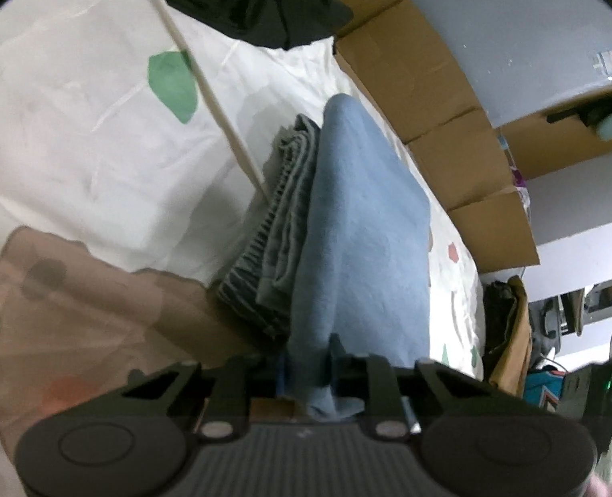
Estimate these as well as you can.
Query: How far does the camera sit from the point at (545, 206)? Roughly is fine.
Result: approx. 731 mm
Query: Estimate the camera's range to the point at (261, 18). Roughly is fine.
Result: approx. 290 mm
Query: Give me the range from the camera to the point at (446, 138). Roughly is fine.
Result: approx. 638 mm
